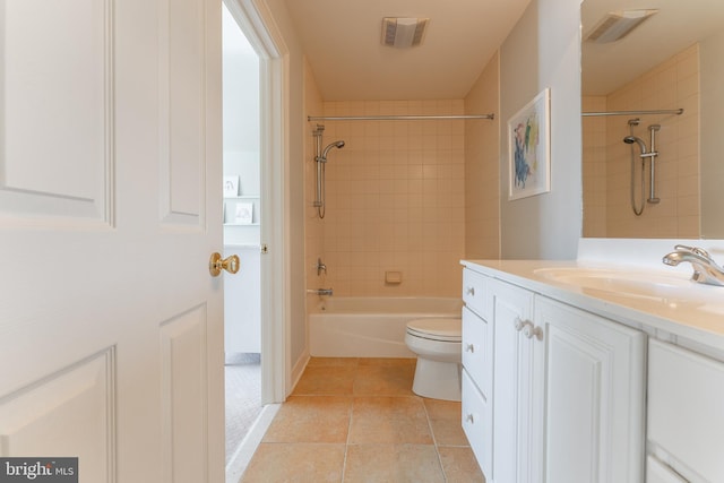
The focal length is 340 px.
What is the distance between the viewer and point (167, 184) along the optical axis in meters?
0.68

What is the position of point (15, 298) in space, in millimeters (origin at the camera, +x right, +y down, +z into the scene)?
(-373, 61, 361)

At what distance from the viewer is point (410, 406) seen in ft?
6.33

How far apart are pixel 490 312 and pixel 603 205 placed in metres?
0.69

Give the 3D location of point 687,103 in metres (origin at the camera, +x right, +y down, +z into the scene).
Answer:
(0.98, -0.42, 1.01)

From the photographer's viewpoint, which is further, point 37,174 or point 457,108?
point 457,108

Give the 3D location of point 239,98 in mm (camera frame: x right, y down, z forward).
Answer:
(-1006, -1168, 2748)

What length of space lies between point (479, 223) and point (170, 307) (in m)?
2.72

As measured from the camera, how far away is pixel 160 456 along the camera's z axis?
0.63 metres

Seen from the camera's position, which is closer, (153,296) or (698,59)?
(153,296)

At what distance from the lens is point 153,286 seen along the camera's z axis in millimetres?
606

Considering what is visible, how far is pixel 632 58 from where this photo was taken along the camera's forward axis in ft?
3.97

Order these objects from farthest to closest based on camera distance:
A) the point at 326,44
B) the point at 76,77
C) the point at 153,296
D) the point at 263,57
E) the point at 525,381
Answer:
1. the point at 326,44
2. the point at 263,57
3. the point at 525,381
4. the point at 153,296
5. the point at 76,77

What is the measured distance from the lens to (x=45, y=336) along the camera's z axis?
1.30 feet

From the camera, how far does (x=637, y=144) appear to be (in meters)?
1.18

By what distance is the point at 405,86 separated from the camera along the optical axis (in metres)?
3.06

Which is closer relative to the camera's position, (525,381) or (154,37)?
(154,37)

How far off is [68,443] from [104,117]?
1.49 feet

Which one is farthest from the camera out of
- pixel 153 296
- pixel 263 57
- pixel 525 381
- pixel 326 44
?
pixel 326 44

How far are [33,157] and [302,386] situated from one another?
2.08 metres

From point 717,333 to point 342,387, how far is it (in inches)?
80.1

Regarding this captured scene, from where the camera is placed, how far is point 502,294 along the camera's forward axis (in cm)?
107

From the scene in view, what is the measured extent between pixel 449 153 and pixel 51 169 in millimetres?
3362
